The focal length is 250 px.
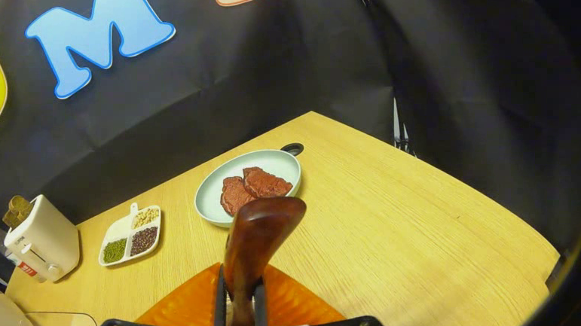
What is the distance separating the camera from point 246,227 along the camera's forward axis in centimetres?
8.5

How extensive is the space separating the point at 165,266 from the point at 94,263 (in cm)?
21.6

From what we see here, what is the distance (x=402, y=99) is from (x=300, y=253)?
65.3cm

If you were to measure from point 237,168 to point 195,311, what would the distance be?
43.1 centimetres

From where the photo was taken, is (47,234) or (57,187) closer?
(47,234)

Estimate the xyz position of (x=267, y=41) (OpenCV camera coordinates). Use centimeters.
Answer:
(-4.5, -37.2, 57.1)

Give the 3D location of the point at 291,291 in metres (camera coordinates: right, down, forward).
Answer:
(0.004, 0.073, 0.106)

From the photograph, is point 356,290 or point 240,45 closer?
point 356,290

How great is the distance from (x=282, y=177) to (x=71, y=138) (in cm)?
55.8

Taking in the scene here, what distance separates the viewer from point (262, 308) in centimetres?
8.9

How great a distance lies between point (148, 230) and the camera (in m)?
0.40

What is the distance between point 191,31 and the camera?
485mm

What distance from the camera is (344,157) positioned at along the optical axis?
452 millimetres

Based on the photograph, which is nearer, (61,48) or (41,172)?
(61,48)

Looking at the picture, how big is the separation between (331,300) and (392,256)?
9.2cm

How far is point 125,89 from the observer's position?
0.47m

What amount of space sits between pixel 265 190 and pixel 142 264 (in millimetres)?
270

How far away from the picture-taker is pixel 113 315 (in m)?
0.23

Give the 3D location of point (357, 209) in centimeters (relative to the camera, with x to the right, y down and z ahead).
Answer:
(9.9, 7.5, 33.4)

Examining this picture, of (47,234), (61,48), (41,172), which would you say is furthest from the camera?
(41,172)

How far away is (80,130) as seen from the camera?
0.44m

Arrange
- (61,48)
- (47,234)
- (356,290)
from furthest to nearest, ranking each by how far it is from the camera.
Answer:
(61,48)
(47,234)
(356,290)

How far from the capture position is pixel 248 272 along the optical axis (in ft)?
0.33
